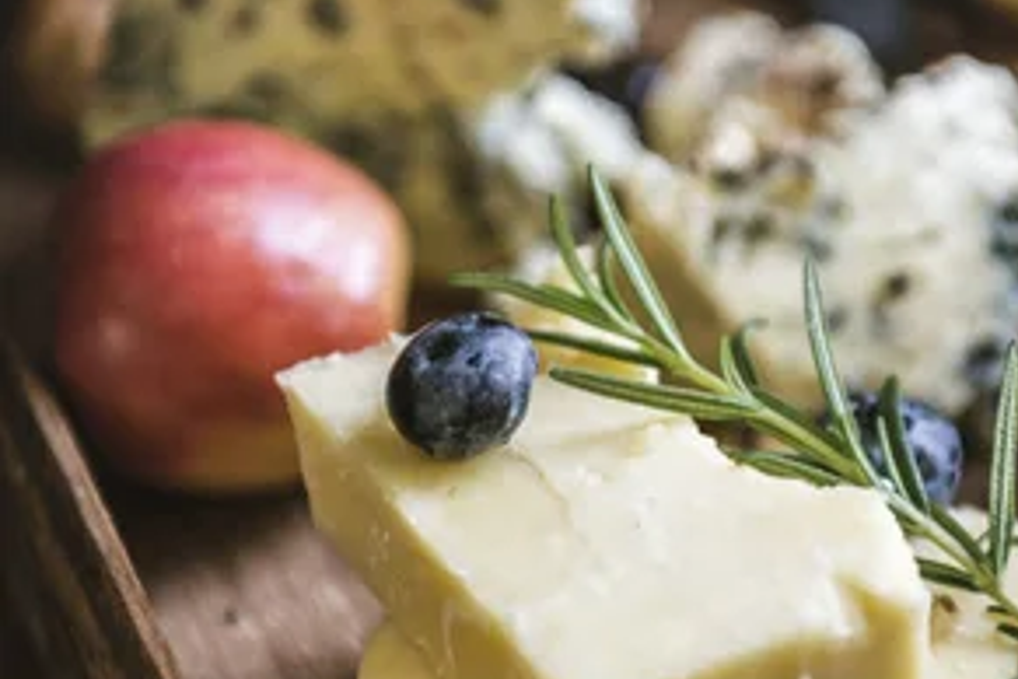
The distance between the camera and the blueberry at pixel [463, 386] comes out to 440 mm.
Looking through the camera, pixel [281, 341] is about 502 mm away.
Measured point to point, the rosemary sprig at pixel [823, 453] and the blueberry at pixel [463, 386] are 41 mm apart.
Seen from the camera, the rosemary sprig lies at a depth of 452 mm.
The estimated depth of the creamy white cheese at pixel [876, 225] from the camera is 519 mm.
How much farther pixel [145, 54] is than pixel [411, 537] from the camera: 112 mm.
As the crow flies, the red apple at pixel [215, 295] to the creamy white cheese at pixel [876, 225] is 84 mm.
From the lens, pixel [166, 260] is about 501 mm away.
